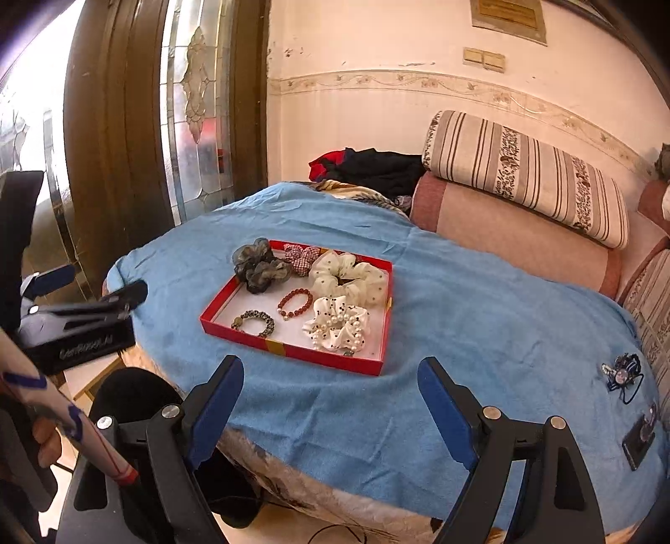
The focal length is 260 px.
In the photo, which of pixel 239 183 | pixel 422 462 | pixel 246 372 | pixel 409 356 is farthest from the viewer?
pixel 239 183

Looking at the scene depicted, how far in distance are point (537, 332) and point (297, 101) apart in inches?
55.26

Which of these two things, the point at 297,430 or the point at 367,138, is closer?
the point at 297,430

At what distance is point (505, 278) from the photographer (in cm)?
53.6

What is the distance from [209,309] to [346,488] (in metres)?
0.309

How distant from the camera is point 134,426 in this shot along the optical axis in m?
0.061

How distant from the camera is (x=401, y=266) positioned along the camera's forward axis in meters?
0.551

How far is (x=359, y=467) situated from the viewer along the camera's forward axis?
22.2 cm

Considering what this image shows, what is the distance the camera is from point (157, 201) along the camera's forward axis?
0.848 metres

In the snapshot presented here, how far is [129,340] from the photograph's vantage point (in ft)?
0.365

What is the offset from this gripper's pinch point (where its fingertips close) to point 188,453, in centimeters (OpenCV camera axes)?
(-4.5, 1.4, -7.1)

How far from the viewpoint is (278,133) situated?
4.025 feet

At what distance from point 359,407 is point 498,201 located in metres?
0.713

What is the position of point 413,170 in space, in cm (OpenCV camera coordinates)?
(30.5, -43.7, 83.8)

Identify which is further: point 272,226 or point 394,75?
point 394,75

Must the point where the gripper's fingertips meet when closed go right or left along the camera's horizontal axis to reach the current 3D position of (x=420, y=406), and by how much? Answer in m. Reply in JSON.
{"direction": "right", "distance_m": 0.109}

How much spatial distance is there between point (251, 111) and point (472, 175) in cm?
108.9

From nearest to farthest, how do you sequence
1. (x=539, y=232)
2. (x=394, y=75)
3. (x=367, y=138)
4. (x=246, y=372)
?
(x=246, y=372), (x=539, y=232), (x=394, y=75), (x=367, y=138)

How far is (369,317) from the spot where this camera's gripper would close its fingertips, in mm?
283

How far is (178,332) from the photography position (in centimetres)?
35.4

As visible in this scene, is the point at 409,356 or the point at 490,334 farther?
the point at 490,334

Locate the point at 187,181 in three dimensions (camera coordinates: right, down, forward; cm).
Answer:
(-64.0, -48.2, 95.0)

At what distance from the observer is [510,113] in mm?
620

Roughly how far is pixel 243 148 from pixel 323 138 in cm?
41.1

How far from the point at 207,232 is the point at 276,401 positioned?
535mm

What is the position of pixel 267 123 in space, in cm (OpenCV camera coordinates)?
(-33.7, -89.1, 114.5)

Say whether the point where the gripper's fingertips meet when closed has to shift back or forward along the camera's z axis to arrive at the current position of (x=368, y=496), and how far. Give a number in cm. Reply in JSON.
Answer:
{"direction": "forward", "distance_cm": 6.7}
